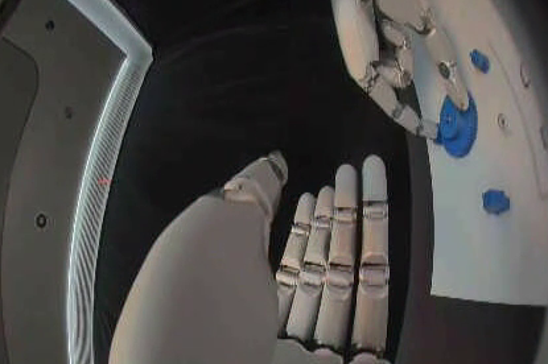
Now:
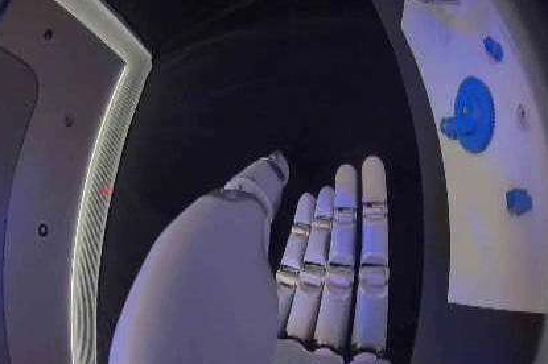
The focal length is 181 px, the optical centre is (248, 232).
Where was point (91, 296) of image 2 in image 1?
[89, 288]
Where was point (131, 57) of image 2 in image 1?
[132, 50]
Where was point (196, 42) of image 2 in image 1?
[197, 38]
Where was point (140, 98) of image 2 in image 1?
[140, 91]
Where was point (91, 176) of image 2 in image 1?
[90, 167]
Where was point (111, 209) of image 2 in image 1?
[109, 201]
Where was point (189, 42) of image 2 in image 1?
[190, 38]
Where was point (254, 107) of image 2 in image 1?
[253, 106]
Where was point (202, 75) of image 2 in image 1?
[203, 72]
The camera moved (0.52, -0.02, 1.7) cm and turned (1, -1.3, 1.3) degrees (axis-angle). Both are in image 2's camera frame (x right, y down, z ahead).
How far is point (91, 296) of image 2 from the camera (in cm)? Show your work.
In image 1: (89, 288)
Lens distortion: too large to triangulate
Depth by eye ≈ 93.4 cm
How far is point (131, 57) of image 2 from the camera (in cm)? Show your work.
In image 1: (132, 50)
Lens distortion: too large to triangulate
Depth by eye ≈ 101.7 cm
